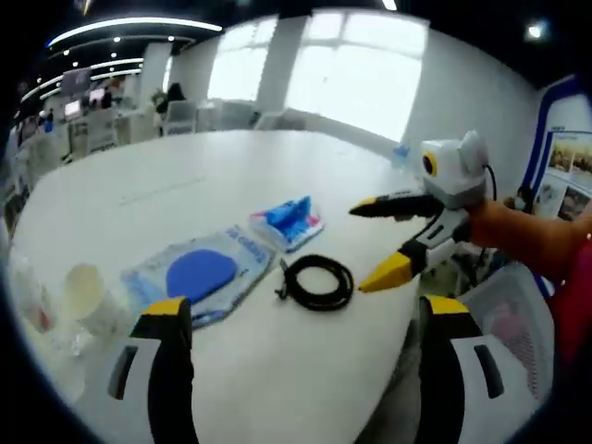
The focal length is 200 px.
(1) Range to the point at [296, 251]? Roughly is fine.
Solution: Approximately 34 cm
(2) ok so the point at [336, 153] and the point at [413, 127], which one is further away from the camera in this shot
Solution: The point at [413, 127]
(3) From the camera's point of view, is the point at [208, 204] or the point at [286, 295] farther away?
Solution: The point at [208, 204]
